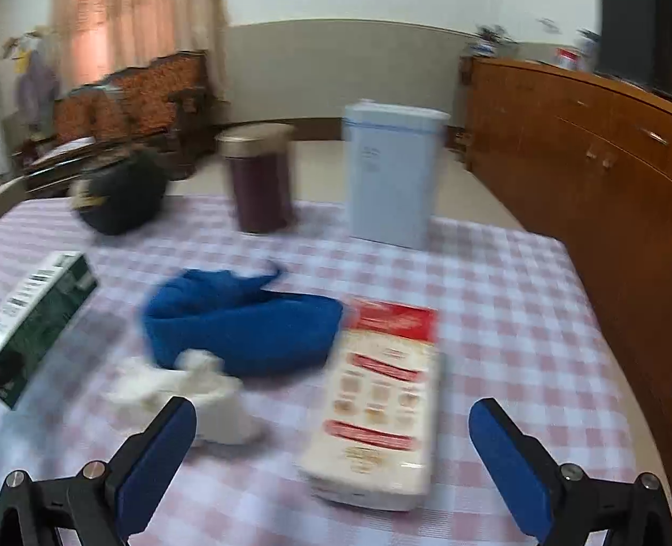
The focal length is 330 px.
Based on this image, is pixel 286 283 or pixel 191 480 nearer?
pixel 191 480

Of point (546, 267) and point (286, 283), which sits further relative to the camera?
point (546, 267)

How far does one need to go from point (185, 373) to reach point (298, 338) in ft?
0.232

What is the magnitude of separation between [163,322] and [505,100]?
1.745m

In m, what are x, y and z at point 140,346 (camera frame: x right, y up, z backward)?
(-0.142, -0.051, -0.203)

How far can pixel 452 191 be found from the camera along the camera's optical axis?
1.605m

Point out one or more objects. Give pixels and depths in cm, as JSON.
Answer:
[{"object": "red-and-white carton", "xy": [382, 407], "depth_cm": 13.4}]

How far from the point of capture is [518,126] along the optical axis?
4.094ft

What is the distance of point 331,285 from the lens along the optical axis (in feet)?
0.841

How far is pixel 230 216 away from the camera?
36.3cm

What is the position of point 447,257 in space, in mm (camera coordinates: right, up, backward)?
(101, 16, -287)

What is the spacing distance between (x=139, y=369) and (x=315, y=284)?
14.7 centimetres

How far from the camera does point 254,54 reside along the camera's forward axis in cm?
195.0

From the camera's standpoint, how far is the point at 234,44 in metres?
1.888

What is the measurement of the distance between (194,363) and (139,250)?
242 millimetres

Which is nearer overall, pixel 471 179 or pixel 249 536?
pixel 249 536

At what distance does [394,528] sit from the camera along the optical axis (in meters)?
0.113

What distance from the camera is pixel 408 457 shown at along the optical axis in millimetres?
113
